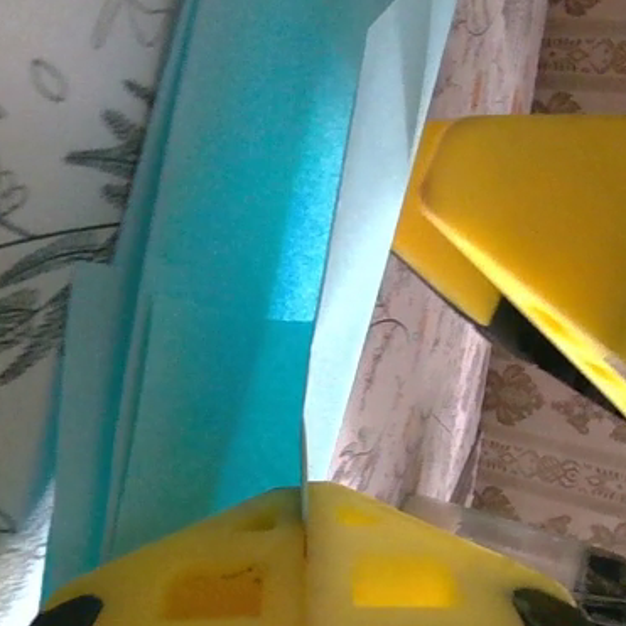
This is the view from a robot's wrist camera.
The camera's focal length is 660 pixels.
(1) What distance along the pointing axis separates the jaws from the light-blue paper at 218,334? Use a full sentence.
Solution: For the fingertips to be even with the light-blue paper at 218,334, the arm must advance 2.1 cm.
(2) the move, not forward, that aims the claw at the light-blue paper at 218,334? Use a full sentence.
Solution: In its own frame, the gripper should go toward the light-blue paper at 218,334 by 1.4 cm to the left and 1.8 cm up.
